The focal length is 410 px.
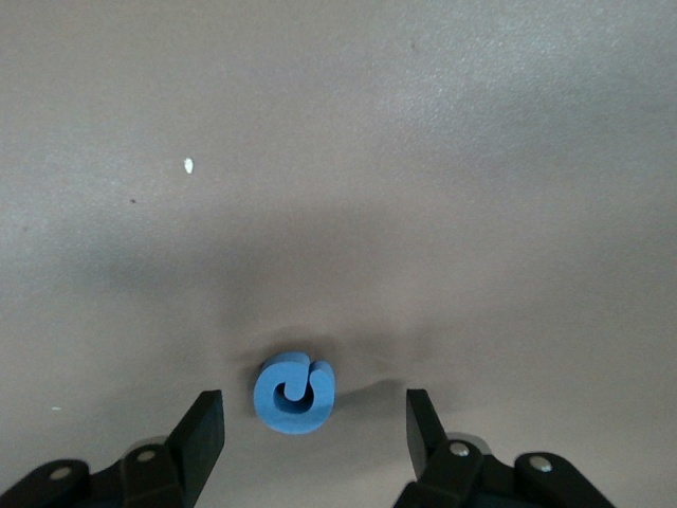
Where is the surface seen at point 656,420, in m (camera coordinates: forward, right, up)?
(0.170, 0.132, -0.069)

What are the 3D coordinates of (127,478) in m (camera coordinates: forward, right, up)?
(0.100, -0.053, -0.055)

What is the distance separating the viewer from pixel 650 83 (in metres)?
0.142

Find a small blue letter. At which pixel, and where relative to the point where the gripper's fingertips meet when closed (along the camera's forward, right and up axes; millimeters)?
(293, 394), offset (-5, -8, 6)

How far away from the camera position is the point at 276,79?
144mm

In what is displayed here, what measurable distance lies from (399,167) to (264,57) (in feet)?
0.200

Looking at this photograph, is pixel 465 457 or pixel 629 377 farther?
pixel 629 377

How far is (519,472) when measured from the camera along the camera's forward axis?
0.100 metres

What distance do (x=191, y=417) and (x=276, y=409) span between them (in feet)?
0.124

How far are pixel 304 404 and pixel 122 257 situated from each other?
0.302 ft

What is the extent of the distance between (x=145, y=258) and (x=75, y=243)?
0.091 feet

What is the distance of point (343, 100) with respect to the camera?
145mm

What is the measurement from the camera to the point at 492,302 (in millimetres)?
160

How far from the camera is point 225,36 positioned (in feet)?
0.462

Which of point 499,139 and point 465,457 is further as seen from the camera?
point 499,139

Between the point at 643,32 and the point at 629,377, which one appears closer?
the point at 643,32

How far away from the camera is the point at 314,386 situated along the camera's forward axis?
0.159 meters

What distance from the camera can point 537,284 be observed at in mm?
158
